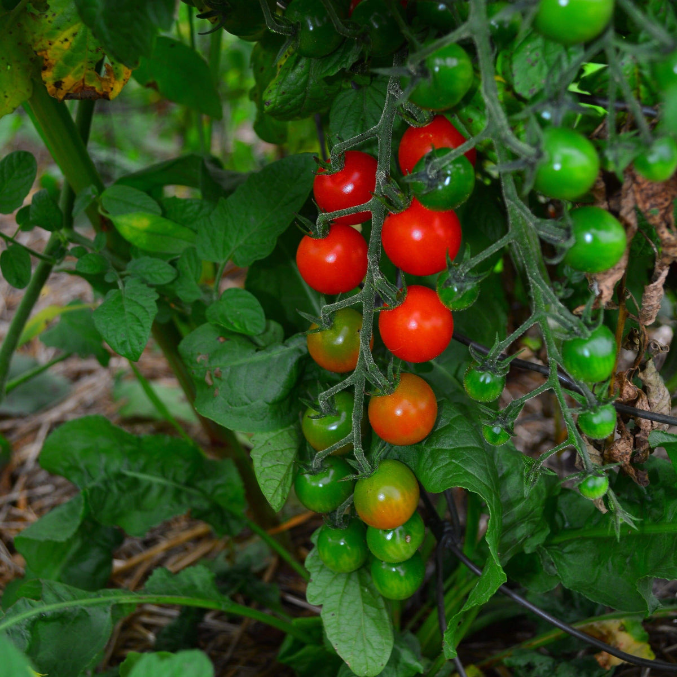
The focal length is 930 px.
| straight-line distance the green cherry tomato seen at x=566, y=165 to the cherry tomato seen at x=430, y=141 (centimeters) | 6.5 |
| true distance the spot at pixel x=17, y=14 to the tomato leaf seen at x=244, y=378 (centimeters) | 16.9 |
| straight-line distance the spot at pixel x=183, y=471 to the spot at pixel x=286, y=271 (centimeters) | 12.6 |
